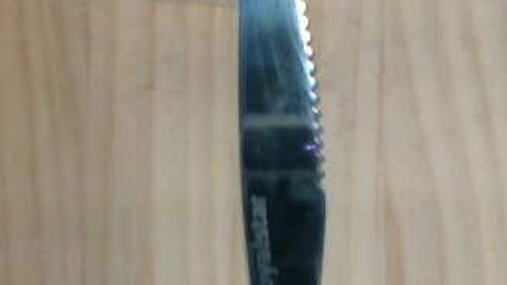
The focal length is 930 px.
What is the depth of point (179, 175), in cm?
39.7
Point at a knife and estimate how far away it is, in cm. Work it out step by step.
Position in the image: (279, 129)
Edge pixels: (239, 95), (315, 92)
Span in the image = √((315 - 239)² + (95 - 92)²) = 76 px
Real span ≈ 1.4 cm
Depth = focal length · real span / span in the image = 930 · 1.4 / 76 = 17.1 cm
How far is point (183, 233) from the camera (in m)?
0.394
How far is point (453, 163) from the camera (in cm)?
38.4
